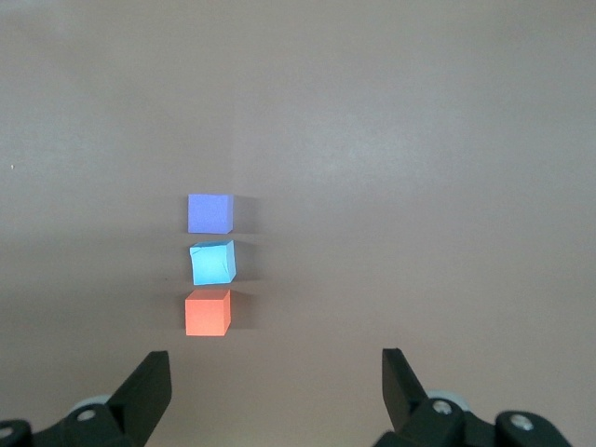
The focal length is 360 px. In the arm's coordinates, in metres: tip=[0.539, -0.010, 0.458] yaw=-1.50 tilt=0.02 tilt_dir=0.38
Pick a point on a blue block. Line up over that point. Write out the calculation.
Blue block: at (211, 256)
Spot straight below the gripper: (293, 233)
Error right in the image ≈ -0.126 m
Error up in the image ≈ -0.027 m
Image right, in the arm's axes = (cos(yaw), sin(yaw)) = (cos(-1.50), sin(-1.50)) = (0.071, -0.997)
Image up, in the arm's axes = (-sin(yaw), cos(yaw)) = (0.997, 0.071)
Move = error right × image right + error up × image up = -0.126 × (0.071, -0.997) + (-0.027) × (0.997, 0.071) = (-0.036, 0.124) m
Goal = tip + move = (0.539, -0.010) + (-0.036, 0.124) = (0.503, 0.114) m
Distance to move = √((-0.036)² + 0.124²) = 0.129 m
Lined up to begin with (within 0.02 m)? 0.129 ≥ 0.02, so no
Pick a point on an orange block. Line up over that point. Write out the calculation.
Orange block: at (208, 304)
Spot straight below the gripper: (293, 233)
Error right in the image ≈ -0.137 m
Error up in the image ≈ -0.107 m
Image right, in the arm's axes = (cos(yaw), sin(yaw)) = (cos(-1.50), sin(-1.50)) = (0.071, -0.997)
Image up, in the arm's axes = (-sin(yaw), cos(yaw)) = (0.997, 0.071)
Move = error right × image right + error up × image up = -0.137 × (0.071, -0.997) + (-0.107) × (0.997, 0.071) = (-0.116, 0.129) m
Goal = tip + move = (0.539, -0.010) + (-0.116, 0.129) = (0.423, 0.119) m
Distance to move = √((-0.116)² + 0.129²) = 0.173 m
Lined up to begin with (within 0.02 m)? 0.173 ≥ 0.02, so no
